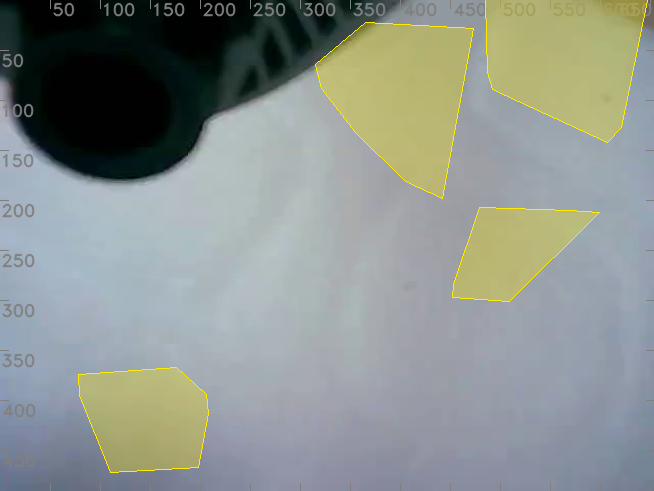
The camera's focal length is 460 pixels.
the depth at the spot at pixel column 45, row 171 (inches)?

7.3in

